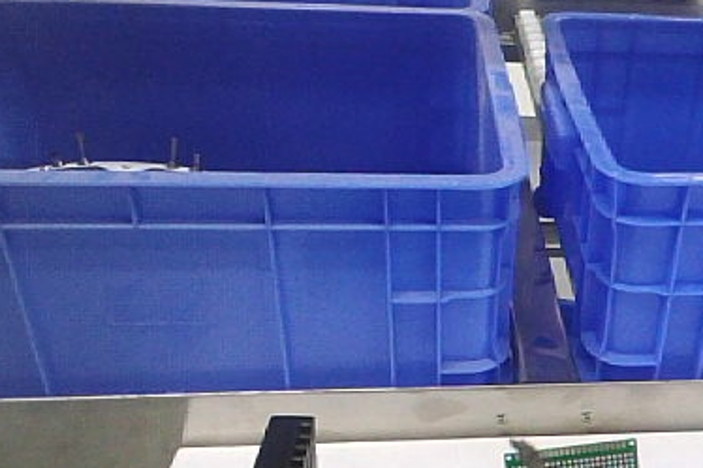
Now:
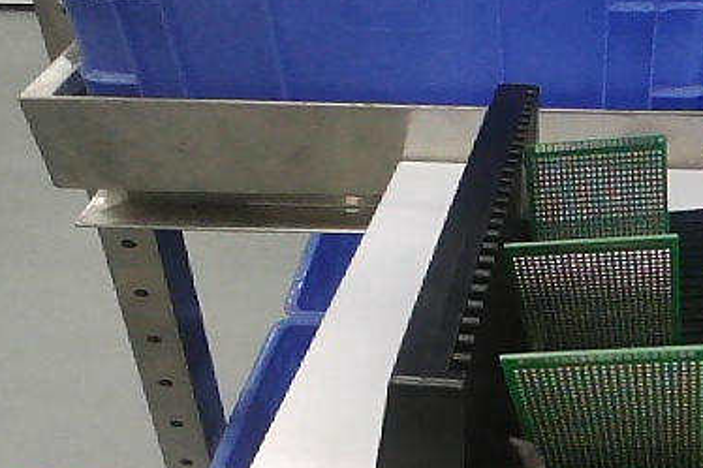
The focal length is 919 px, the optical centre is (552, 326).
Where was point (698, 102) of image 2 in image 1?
[486, 376]
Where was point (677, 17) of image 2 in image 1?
[459, 305]
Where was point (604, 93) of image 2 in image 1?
[393, 371]
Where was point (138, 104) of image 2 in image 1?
out of view
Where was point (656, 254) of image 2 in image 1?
out of view
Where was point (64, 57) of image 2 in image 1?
out of view
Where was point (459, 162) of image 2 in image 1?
[245, 443]
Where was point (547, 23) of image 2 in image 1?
[331, 313]
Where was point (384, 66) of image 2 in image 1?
[159, 357]
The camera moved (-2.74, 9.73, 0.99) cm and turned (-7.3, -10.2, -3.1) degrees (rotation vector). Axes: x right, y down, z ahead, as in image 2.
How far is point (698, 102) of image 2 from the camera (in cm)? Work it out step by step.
Same point in image 1: (486, 376)
Lens distortion: small
With the camera's turn undone = (486, 376) rotated by (7.3, 10.2, 3.1) degrees = (651, 259)
Shift in y = 259 - 102 = 157 px
Pixels from centre = 259 - 326 = -67 px
Depth = (focal length * move down - pixels from centre * move ahead) / shift = (919 * 9.73 - (-67) * 0.99) / 157 = (8941.87 - (-66.33)) / 157 = 9008.2 / 157 = 57.4 cm
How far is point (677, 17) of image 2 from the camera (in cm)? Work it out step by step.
Same point in image 1: (459, 305)
Lens distortion: small
With the camera's turn undone = (459, 305) rotated by (7.3, 10.2, 3.1) degrees = (628, 186)
Shift in y = 186 - 17 = 169 px
Pixels from centre = 186 - 326 = -140 px
Depth = (focal length * move down - pixels from centre * move ahead) / shift = (919 * 9.73 - (-140) * 0.99) / 169 = (8941.87 - (-138.6)) / 169 = 9080.47 / 169 = 53.7 cm
